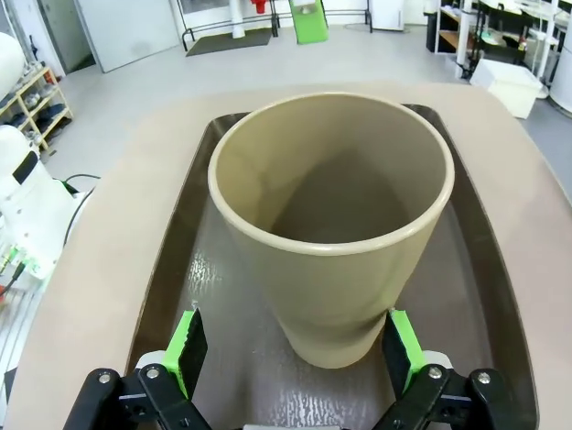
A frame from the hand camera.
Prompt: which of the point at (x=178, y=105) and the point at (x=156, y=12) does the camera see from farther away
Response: the point at (x=156, y=12)

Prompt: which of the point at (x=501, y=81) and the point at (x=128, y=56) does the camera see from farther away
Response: the point at (x=128, y=56)

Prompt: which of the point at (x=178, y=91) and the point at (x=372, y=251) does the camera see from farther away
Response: the point at (x=178, y=91)

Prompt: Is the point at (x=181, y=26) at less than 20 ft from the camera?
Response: yes

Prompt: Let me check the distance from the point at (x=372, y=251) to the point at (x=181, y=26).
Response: 13.2 ft

